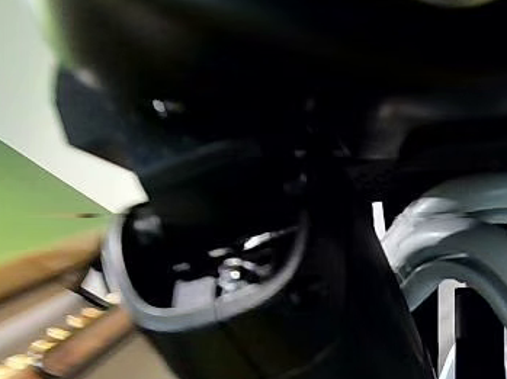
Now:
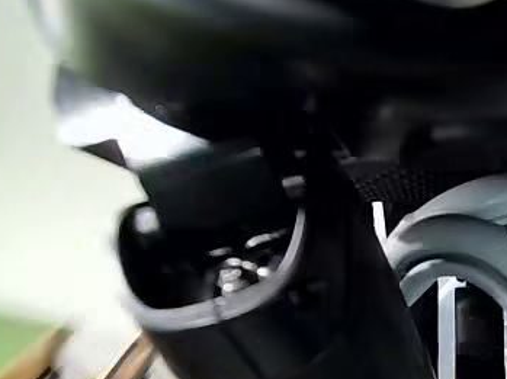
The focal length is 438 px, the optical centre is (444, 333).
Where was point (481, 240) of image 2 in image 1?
moved
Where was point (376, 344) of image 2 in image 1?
on the gripper
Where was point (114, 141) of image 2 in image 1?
on the gripper
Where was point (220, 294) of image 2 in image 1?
on the gripper
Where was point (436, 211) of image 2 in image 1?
moved
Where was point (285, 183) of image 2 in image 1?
on the gripper
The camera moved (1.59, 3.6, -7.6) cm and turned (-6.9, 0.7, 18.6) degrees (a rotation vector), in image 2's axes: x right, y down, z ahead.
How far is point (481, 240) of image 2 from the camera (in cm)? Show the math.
Match in image 1: it moved, so can't triangulate
Estimated depth ≈ 8.2 cm
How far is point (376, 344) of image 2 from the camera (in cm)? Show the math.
Match in image 1: it moves with the camera, so can't triangulate
Estimated depth ≈ 6.1 cm
